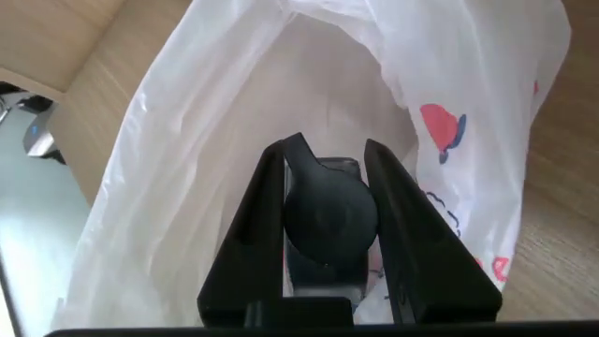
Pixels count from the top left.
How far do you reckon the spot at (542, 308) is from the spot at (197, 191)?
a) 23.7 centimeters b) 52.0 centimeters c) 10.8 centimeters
a

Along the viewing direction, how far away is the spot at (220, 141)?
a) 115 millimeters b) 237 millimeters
b

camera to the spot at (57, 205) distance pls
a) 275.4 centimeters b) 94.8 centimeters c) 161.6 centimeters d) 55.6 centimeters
c

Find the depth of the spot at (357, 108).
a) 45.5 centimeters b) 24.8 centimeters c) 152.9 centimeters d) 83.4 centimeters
b

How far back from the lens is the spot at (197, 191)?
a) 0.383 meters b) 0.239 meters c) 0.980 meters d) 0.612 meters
b

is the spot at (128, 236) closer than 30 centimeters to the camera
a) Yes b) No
a

